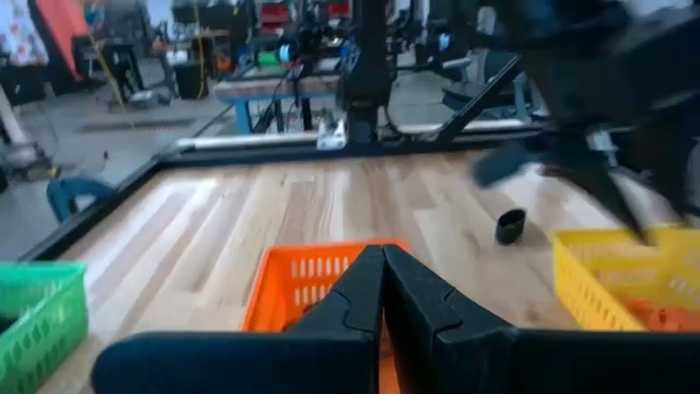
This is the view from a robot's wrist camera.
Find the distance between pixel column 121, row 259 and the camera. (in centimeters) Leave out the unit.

38.4

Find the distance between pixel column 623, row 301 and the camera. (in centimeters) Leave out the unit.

27.6

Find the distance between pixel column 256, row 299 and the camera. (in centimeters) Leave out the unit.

23.4

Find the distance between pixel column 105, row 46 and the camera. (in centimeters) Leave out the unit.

460.2

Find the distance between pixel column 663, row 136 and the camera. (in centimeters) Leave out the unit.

21.3

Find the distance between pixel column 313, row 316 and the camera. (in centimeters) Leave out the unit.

6.3

